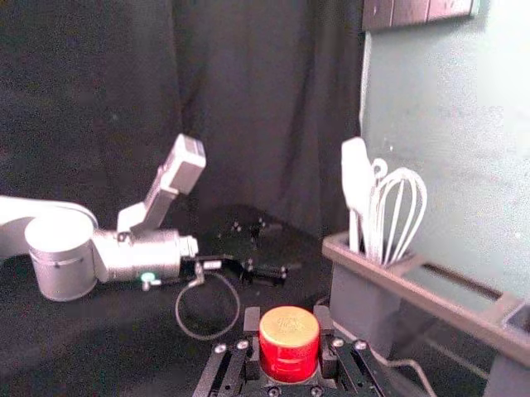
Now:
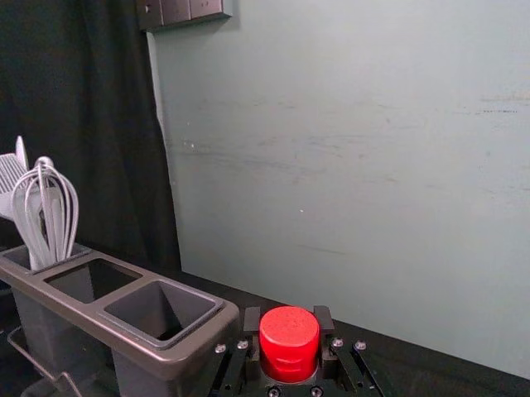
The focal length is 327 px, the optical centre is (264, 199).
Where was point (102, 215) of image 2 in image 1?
[291, 201]
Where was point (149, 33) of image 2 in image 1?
[368, 34]
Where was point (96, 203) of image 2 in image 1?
[289, 189]
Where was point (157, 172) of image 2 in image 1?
hidden
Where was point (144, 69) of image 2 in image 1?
[357, 69]
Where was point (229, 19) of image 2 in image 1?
[472, 20]
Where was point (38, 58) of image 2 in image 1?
[275, 57]
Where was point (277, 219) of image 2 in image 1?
[479, 238]
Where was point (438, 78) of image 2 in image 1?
out of view
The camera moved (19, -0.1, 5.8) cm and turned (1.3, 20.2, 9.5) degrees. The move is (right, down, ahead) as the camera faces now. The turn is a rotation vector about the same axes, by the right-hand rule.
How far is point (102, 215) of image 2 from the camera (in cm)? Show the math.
In image 1: (291, 201)
Lens distortion: small
Without the rotation = (291, 201) rotated by (-1.3, -20.2, -9.5) degrees = (175, 214)
Disparity in x = 175 − 102 = 73 px
Pixels from centre = 175 − 264 = -89 px
Depth = (focal length × move right − pixels from centre × move ahead) / disparity = (327 × 19 − (-89) × 5.8) / 73 = (6213 − (-516.2)) / 73 = 6729.2 / 73 = 92.2 cm
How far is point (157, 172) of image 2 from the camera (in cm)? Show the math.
In image 1: hidden, so can't triangulate
Depth by eye ≈ 92.5 cm
